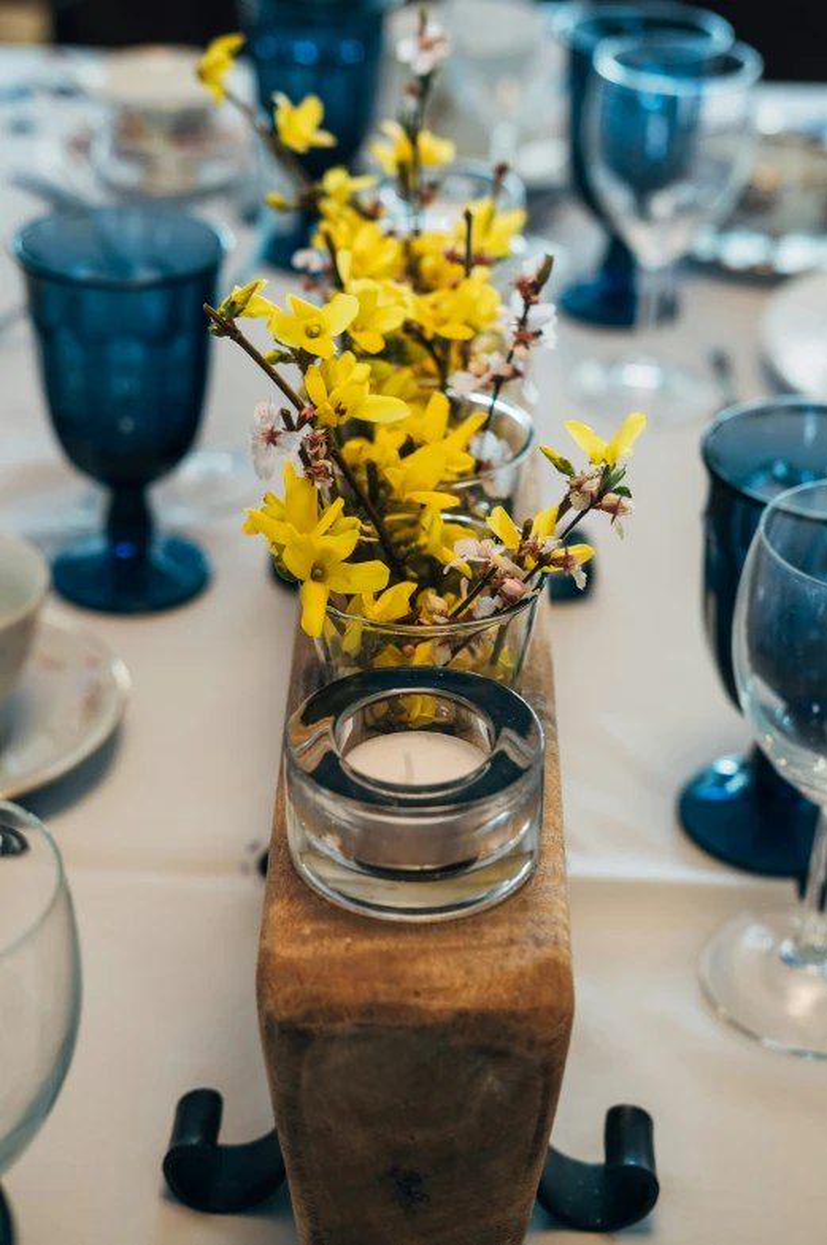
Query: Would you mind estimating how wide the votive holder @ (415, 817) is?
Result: Best guess: 6.8 centimeters.
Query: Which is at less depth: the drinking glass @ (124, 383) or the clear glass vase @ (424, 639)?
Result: The clear glass vase is in front.
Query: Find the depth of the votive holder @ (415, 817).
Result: It's roughly 61.3 centimeters from the lens.
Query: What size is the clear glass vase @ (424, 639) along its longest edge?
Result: 6.3 centimeters.
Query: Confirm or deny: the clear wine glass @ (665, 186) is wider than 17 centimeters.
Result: No.
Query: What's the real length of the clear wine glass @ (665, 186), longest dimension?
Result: 17.8 centimeters.
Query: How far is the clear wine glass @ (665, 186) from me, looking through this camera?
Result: Roughly 110.8 centimeters.
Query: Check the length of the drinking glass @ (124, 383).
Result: 16.2 centimeters or so.
